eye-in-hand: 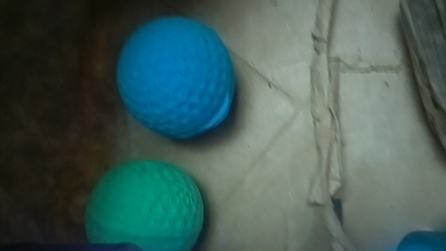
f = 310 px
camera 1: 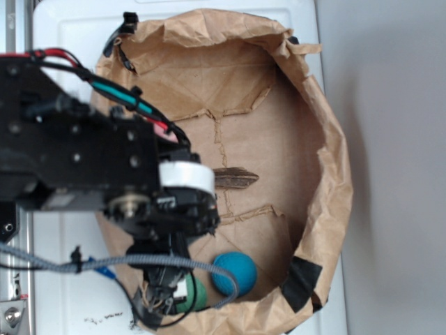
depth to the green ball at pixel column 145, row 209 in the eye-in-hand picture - 10 centimeters
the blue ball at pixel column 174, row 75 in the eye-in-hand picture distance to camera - 10 centimeters
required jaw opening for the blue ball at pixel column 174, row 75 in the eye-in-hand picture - 4 centimeters
